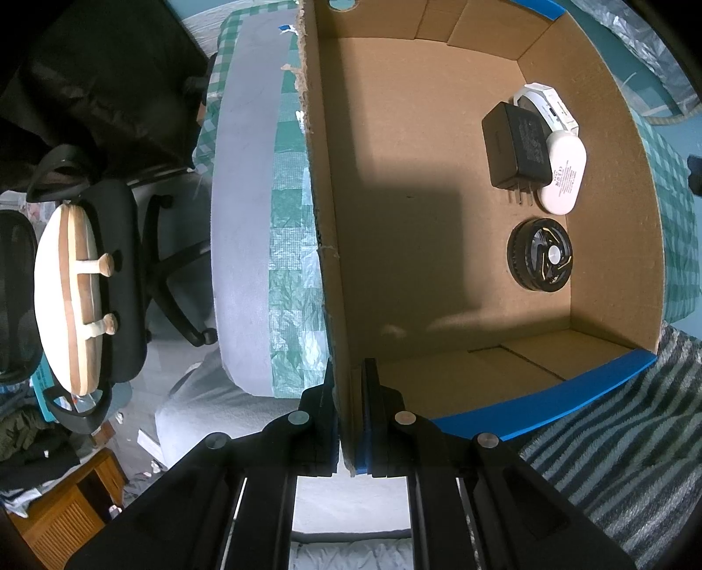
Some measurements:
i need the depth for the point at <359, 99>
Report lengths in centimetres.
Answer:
about 17.0cm
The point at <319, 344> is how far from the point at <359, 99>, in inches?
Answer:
about 7.5in
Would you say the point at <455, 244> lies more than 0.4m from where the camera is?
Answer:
no
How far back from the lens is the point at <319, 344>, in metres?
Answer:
about 0.188m
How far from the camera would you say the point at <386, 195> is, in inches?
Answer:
about 7.0in
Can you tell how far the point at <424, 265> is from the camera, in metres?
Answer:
about 0.184m
